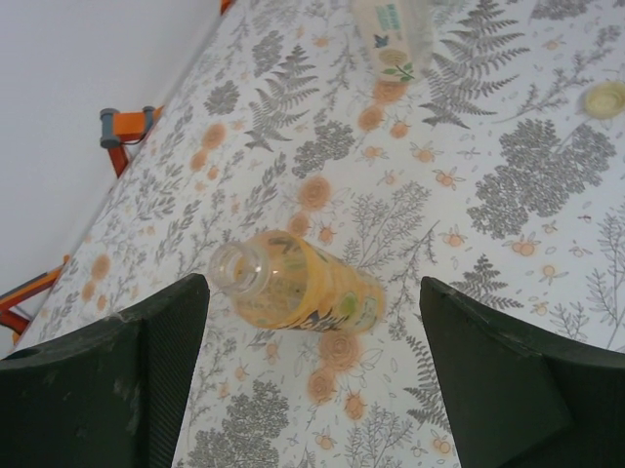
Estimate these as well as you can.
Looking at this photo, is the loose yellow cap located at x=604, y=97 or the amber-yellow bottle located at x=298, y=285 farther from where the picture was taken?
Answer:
loose yellow cap
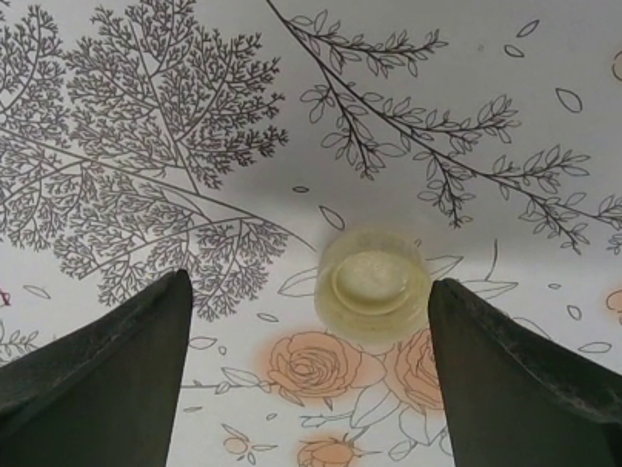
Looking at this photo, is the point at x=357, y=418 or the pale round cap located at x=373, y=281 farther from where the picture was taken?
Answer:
point at x=357, y=418
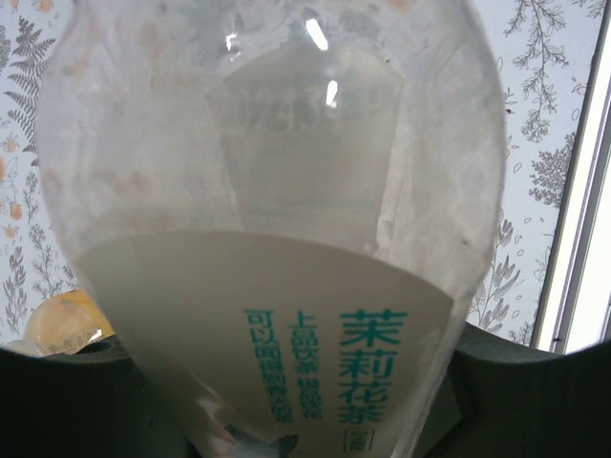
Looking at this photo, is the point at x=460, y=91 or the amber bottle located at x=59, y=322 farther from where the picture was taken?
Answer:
point at x=460, y=91
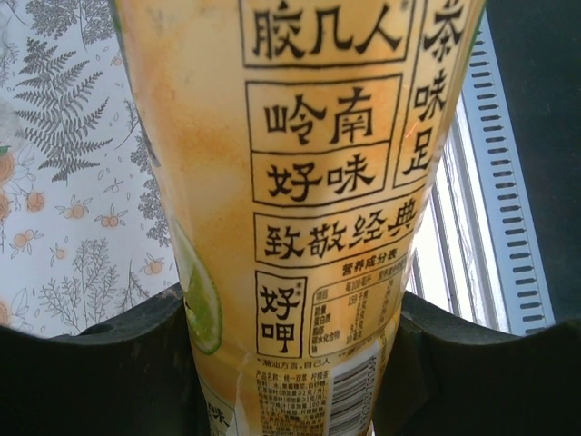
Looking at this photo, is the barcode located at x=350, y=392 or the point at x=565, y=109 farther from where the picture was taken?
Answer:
point at x=565, y=109
